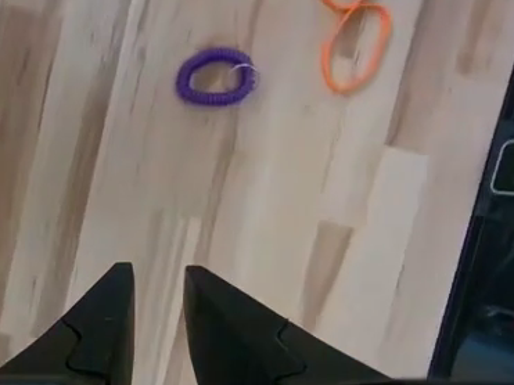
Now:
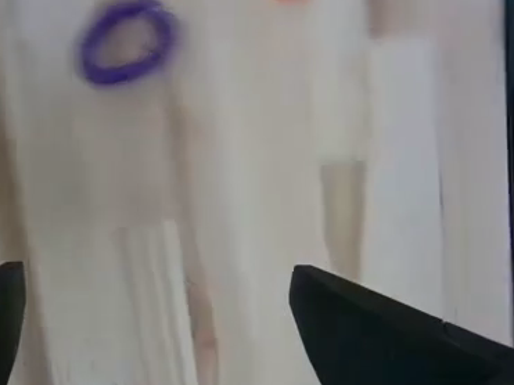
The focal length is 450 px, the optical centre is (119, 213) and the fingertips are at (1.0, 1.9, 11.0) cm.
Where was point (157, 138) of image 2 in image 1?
[210, 156]
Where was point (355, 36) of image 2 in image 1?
[375, 138]
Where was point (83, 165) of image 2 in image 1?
[152, 155]
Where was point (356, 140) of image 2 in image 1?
[352, 213]
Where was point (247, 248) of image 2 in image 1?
[245, 264]
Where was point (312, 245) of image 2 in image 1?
[294, 282]
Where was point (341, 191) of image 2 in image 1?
[327, 248]
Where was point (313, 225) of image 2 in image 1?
[300, 266]
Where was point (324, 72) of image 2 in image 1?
[345, 155]
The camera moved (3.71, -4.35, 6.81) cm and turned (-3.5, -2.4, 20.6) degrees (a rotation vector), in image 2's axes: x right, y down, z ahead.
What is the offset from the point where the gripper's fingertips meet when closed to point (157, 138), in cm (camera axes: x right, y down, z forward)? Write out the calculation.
Same point in image 1: (210, 156)
Lens distortion: small
With the camera's turn undone = (210, 156) rotated by (3.5, 2.4, -20.6) degrees = (199, 95)
Disparity in y = 95 - 138 = -43 px
Pixels from centre = 95 - 213 = -118 px
Depth = (focal length · move down - pixels from centre · move ahead) / disparity = (450 · (-4.35) - (-118) · 6.81) / (-43) = (-1957.5 - (-803.58)) / (-43) = -1153.92 / (-43) = 26.8 cm
Right of the camera = (x - centre x) · depth / focal length = (157 - 119) · 26.8 / 450 = 2.3 cm
Down from the camera = (y - centre y) · depth / focal length = (138 - 213) · 26.8 / 450 = -4.5 cm
From the fingertips = (right, down, depth) - fingertips = (2.3, -4.5, 26.8) - (1.0, 1.9, 11.0) = (1.3, -6.4, 15.8) cm
If I closed now, would that point be between the fingertips? no
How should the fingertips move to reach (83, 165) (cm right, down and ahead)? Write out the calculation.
Same point in image 1: (152, 155)
Lens distortion: small
With the camera's turn undone = (152, 155) rotated by (3.5, 2.4, -20.6) degrees = (143, 116)
Disparity in x = 143 - 83 = 60 px
Pixels from centre = 143 - 119 = 24 px
Depth = (focal length · move right - pixels from centre · move ahead) / disparity = (450 · 3.71 - 24 · 6.81) / 60 = (1669.5 - 163.44) / 60 = 1506.06 / 60 = 25.1 cm
Right of the camera = (x - centre x) · depth / focal length = (83 - 119) · 25.1 / 450 = -2.0 cm
Down from the camera = (y - centre y) · depth / focal length = (165 - 213) · 25.1 / 450 = -2.7 cm
From the fingertips = (right, down, depth) - fingertips = (-2.0, -2.7, 25.1) - (1.0, 1.9, 11.0) = (-3.0, -4.6, 14.1) cm
If I closed now, would that point be between the fingertips? no
